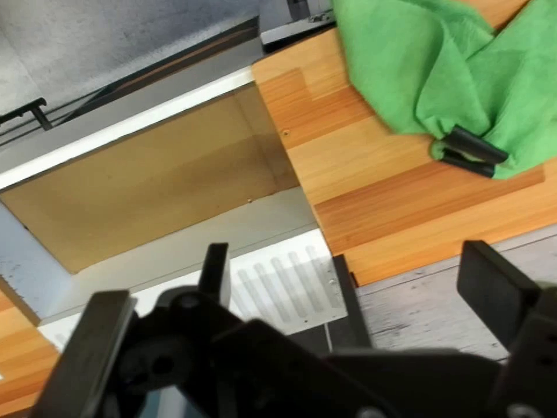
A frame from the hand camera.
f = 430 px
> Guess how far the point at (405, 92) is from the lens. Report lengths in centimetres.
About 32.6 centimetres.
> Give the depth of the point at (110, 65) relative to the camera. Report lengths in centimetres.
About 87.1 centimetres.
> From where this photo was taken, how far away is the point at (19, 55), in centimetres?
About 85.9 centimetres.
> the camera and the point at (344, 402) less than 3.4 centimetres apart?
No.
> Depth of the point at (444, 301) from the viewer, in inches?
About 15.0 inches.
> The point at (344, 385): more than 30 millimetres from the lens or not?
Yes.
